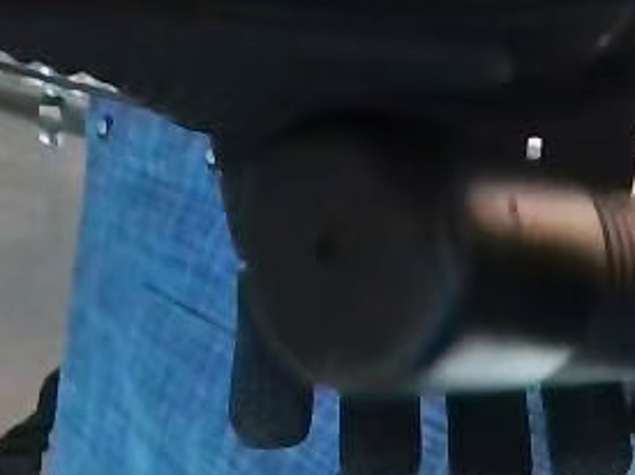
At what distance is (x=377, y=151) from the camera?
0.216 feet

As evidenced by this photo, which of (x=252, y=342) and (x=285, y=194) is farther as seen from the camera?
(x=252, y=342)

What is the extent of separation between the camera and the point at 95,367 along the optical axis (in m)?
0.42

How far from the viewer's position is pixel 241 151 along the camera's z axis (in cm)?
7.6

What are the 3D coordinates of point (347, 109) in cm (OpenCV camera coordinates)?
(0.3, -1.1, 6.8)

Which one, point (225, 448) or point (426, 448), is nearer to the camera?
point (426, 448)

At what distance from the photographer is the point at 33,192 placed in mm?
830

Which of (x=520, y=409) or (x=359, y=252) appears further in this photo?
(x=520, y=409)

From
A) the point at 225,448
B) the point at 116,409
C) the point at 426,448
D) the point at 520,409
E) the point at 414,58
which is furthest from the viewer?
the point at 116,409

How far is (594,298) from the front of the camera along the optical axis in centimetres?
7.1

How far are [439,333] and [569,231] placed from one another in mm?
19

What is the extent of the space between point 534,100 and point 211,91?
0.03m

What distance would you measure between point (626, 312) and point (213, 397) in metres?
0.28

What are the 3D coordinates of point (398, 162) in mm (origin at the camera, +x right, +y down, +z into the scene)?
(7, -7, 65)

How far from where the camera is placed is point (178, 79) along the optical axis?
2.53 inches

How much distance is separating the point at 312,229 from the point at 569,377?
3.3 centimetres

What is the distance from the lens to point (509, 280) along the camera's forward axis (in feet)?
0.22

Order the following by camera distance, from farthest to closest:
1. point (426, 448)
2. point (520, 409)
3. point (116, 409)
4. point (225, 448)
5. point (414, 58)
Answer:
1. point (116, 409)
2. point (225, 448)
3. point (426, 448)
4. point (520, 409)
5. point (414, 58)

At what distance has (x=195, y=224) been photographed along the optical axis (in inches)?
14.68

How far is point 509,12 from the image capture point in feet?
0.18

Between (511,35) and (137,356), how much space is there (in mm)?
356

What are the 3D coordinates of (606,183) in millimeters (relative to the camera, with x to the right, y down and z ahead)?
(32, -6, 77)
